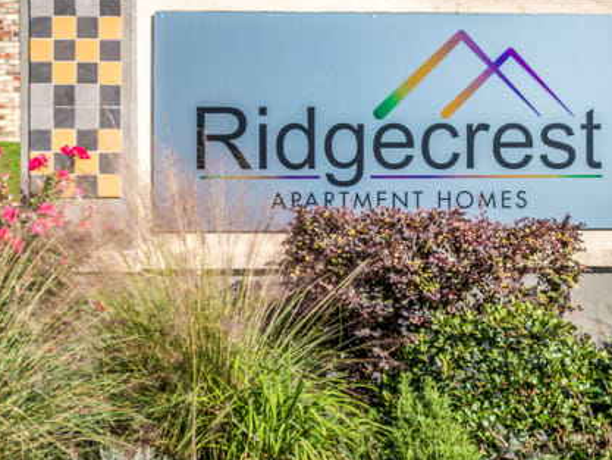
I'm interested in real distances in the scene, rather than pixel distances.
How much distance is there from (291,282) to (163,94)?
187 cm

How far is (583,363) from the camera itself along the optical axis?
439cm

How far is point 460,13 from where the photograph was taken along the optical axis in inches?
248

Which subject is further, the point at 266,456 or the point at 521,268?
the point at 521,268

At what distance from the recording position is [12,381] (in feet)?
12.1

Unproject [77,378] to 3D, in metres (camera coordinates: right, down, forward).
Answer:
(-0.90, 0.59, 4.02)

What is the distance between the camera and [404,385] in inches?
154

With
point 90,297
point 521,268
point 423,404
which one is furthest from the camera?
point 521,268

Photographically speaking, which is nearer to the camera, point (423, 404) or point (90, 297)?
point (423, 404)

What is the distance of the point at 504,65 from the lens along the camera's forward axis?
630 cm

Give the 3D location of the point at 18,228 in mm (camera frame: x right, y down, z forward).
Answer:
(-1379, -10, 4882)

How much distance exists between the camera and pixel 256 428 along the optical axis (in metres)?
3.99

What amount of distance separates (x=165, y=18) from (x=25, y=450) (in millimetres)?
3526

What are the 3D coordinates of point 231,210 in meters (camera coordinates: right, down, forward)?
(-0.45, -0.12, 6.11)

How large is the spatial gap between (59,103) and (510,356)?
137 inches

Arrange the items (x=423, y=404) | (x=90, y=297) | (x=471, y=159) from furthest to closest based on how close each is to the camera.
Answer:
1. (x=471, y=159)
2. (x=90, y=297)
3. (x=423, y=404)

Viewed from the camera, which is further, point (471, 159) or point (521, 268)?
point (471, 159)

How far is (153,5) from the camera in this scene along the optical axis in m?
6.45

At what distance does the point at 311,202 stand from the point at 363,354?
5.06 feet

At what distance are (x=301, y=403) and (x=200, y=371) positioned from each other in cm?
45

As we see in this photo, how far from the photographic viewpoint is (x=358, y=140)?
6.40 m

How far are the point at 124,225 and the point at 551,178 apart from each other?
2.81m

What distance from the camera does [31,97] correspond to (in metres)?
6.37
